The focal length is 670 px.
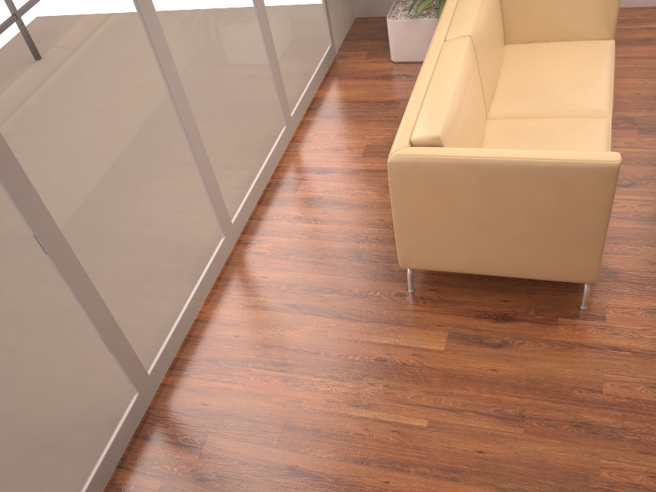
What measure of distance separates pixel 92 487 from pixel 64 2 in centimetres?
182

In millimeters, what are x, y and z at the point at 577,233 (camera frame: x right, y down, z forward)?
(996, -46, 2703)

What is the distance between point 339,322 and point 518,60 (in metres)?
1.82

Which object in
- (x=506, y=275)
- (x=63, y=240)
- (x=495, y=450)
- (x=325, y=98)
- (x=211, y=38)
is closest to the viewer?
(x=63, y=240)

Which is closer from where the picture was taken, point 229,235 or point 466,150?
point 466,150

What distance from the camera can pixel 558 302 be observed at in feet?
9.98

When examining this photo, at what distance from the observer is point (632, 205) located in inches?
135

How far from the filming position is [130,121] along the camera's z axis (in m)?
2.74

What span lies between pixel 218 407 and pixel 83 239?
0.95 m

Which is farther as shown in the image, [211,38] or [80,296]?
[211,38]

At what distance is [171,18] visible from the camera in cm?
299

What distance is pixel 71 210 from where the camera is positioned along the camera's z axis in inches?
96.0

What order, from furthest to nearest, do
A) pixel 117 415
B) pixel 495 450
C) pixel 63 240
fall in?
pixel 117 415
pixel 495 450
pixel 63 240

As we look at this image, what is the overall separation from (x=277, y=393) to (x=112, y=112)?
1348 mm

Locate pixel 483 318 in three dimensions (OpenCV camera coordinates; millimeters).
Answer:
(708, 333, 3042)

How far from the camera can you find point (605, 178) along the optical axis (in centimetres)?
250

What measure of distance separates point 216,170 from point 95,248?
3.33 feet

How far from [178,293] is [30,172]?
1079 millimetres

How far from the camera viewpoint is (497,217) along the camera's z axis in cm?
276

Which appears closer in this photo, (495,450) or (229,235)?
(495,450)

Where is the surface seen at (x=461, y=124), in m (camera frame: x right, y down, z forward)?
(0.56, -0.51, 2.88)

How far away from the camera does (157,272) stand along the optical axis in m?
2.99

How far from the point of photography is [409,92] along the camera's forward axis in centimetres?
454
